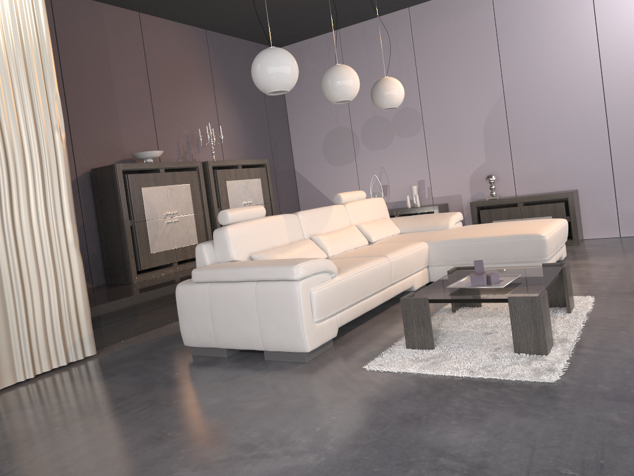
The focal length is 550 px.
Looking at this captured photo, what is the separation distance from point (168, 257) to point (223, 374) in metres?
2.54

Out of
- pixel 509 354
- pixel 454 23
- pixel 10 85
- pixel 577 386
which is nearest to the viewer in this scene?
pixel 577 386

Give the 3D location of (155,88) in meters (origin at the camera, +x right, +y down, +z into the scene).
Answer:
(-1.72, -1.29, 5.83)

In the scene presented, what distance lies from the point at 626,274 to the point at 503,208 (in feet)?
6.70

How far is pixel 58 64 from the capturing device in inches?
193

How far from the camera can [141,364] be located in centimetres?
332

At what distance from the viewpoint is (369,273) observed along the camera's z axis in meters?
3.46

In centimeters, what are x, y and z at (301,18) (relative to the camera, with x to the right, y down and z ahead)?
(-18, -233, 665)

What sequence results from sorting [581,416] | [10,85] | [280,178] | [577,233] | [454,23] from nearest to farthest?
[581,416] → [10,85] → [577,233] → [454,23] → [280,178]

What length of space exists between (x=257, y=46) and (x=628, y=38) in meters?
4.40

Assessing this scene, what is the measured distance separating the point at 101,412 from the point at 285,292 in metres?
1.04

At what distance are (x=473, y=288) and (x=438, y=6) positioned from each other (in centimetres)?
467

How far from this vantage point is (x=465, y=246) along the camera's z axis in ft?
13.8

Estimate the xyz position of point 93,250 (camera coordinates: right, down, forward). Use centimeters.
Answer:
(-205, 36, 502)

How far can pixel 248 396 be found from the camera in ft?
8.26

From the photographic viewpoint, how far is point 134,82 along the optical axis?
5.60 metres

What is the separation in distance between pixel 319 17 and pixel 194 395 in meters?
5.21

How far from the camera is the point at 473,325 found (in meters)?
3.14

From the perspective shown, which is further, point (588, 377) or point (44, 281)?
point (44, 281)

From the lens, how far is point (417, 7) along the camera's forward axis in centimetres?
670

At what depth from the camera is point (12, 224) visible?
3.26 metres

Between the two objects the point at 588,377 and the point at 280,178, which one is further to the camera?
the point at 280,178

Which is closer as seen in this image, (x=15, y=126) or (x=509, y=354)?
(x=509, y=354)
